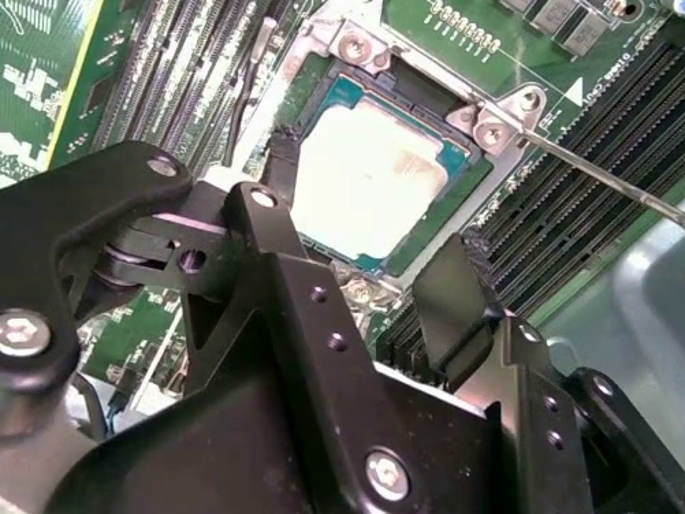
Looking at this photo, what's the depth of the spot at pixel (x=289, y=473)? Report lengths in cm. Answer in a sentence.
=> Relative to the camera, the spot at pixel (x=289, y=473) sits at a depth of 6.4 centimeters.
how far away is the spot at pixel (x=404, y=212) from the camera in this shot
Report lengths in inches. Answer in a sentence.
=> The spot at pixel (x=404, y=212) appears at a camera distance of 6.7 inches.
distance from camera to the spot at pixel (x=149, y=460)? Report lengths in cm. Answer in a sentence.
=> In this image, the depth of the spot at pixel (x=149, y=460) is roughly 5.7 centimeters.
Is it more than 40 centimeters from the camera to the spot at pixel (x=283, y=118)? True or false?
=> False.
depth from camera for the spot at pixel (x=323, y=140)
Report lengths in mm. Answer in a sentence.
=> The distance between the lens and the spot at pixel (x=323, y=140) is 156 millimeters.
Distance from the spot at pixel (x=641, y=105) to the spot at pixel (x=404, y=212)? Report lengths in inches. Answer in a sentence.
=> The actual distance between the spot at pixel (x=404, y=212) and the spot at pixel (x=641, y=105) is close to 2.9 inches.
